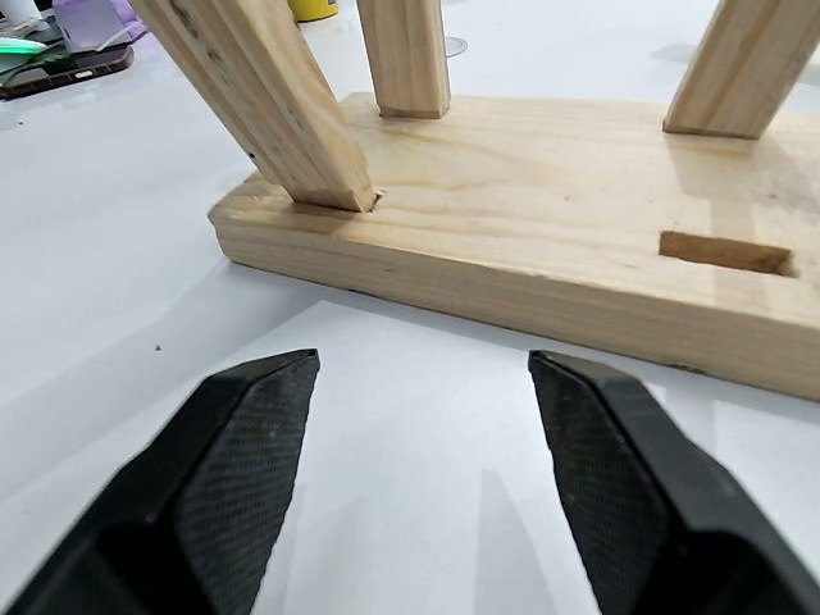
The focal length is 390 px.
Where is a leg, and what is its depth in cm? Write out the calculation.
Pixel: (759, 45)
Endpoints: (700, 45), (790, 88)
Size in pixels = sqrt((790 - 700)**2 + (88 - 45)**2) = 100 px
Physical size ~ 3.7 cm
Depth = focal length * physical size / size in pixels = 390 * 3.7 / 100 = 14.4 cm
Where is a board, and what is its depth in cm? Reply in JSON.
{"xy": [522, 214], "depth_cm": 14.1}
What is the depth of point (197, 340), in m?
0.156
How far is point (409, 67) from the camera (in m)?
0.185
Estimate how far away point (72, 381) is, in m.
0.148
